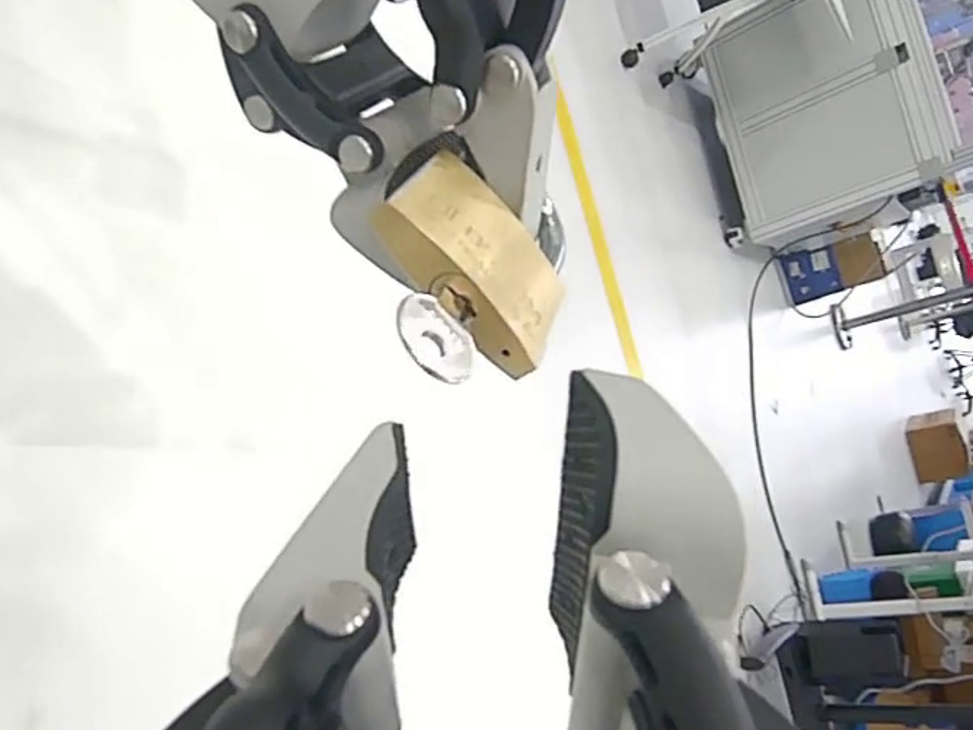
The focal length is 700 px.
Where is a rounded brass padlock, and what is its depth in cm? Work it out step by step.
Pixel: (471, 258)
Endpoints: (401, 183), (548, 335)
Apparent size = √((548 − 401)² + (335 − 183)²) = 211 px
Physical size ≈ 4.4 cm
Distance = focal length × physical size / apparent size = 700 × 4.4 / 211 = 14.6 cm
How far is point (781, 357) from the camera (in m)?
3.38
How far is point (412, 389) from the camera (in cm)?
43.4
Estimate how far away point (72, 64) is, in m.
0.31
